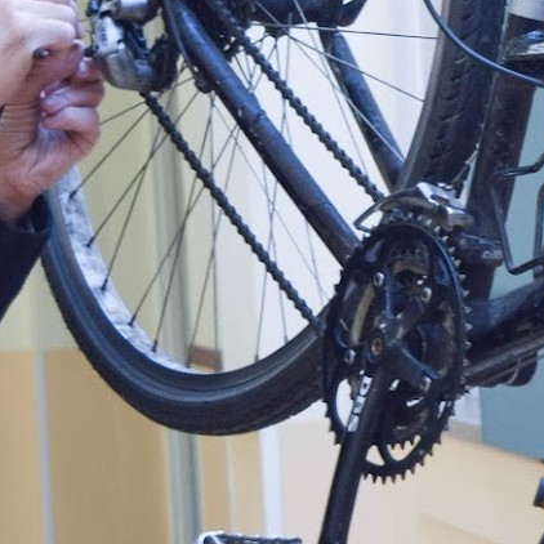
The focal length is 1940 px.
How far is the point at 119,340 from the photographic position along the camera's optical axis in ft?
5.59

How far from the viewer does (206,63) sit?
144 centimetres

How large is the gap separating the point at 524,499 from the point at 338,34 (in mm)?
1168

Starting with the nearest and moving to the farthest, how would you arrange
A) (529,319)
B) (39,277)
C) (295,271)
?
(529,319) → (295,271) → (39,277)

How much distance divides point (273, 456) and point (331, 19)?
161 cm

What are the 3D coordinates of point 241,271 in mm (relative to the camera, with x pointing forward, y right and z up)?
(3004, -47, 1)

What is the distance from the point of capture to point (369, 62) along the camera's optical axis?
278 cm

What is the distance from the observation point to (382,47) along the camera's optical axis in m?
2.77

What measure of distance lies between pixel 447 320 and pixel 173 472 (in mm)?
4092

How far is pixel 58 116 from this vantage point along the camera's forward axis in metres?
1.44

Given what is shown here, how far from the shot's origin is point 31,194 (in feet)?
4.90

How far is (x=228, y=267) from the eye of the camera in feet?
10.1

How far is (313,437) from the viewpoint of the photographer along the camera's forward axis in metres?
2.97

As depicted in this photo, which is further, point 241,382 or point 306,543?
point 306,543

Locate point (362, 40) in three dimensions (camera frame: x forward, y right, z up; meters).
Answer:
(2.75, 0.13, 0.33)

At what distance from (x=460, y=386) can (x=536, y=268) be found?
0.08 metres

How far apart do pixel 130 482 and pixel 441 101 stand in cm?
413

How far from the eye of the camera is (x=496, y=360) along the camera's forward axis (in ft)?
3.75

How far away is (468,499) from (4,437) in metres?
2.82

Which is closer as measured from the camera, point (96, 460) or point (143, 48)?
point (143, 48)

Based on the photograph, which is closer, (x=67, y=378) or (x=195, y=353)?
(x=195, y=353)

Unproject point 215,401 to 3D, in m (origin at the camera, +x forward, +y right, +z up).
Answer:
(1.51, -0.04, -0.10)

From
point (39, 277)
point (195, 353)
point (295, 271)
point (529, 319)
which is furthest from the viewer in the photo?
point (39, 277)
